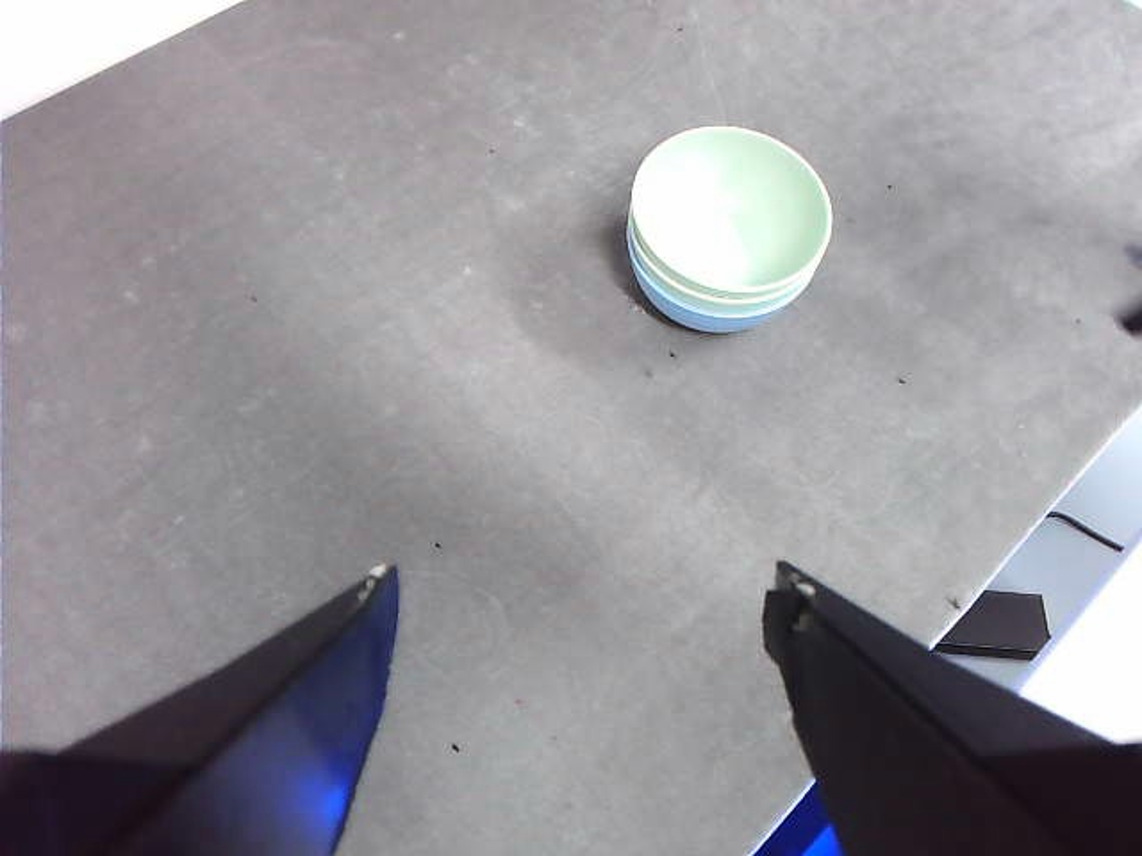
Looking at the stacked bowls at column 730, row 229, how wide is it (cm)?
Side to side, the width of the stacked bowls at column 730, row 229 is about 14.6 cm.
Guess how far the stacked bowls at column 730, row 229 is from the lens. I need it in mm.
In this image, the depth of the stacked bowls at column 730, row 229 is roughly 638 mm.
